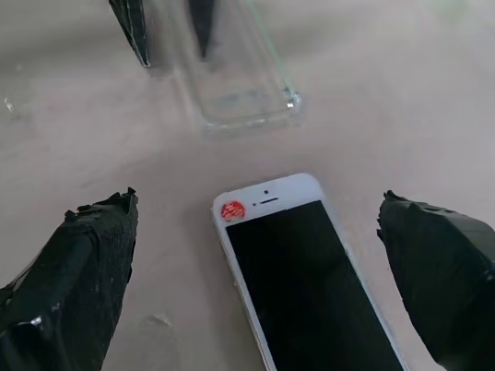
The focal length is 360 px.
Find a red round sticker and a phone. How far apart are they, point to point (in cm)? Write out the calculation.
Red round sticker: at (233, 209), depth ≈ 16.9 cm
Phone: at (328, 347), depth ≈ 14.5 cm
Offset across the image ≈ 6.5 cm
Depth offset = 16.9 - 14.5 = 2.4 cm
Straight-line distance = √(offset across the image² + depth offset²) = √(6.5² + 2.4²) = 6.9 cm
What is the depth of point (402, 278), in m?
0.087
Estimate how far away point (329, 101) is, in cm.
21.1
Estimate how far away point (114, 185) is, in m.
0.172
